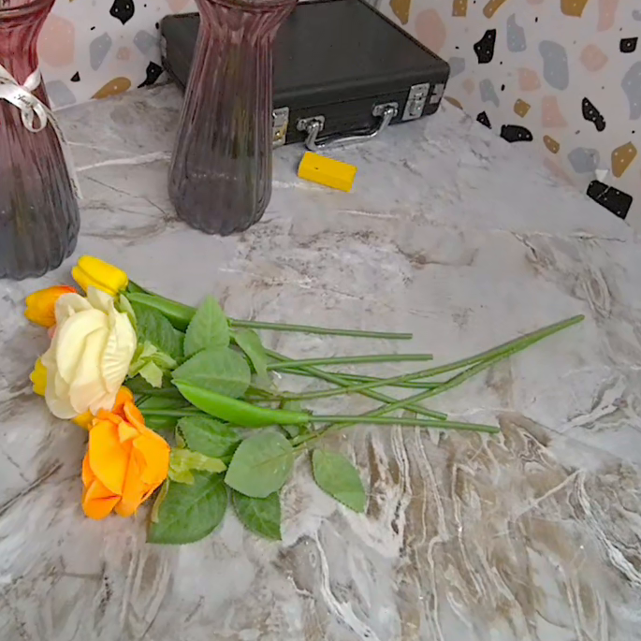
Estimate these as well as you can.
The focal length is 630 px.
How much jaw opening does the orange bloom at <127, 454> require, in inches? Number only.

2.0

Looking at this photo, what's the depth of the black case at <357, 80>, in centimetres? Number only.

70.5

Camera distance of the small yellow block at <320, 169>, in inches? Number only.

26.5

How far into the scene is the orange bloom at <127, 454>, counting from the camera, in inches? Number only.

15.8

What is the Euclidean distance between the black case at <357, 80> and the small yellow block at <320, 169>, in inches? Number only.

4.6

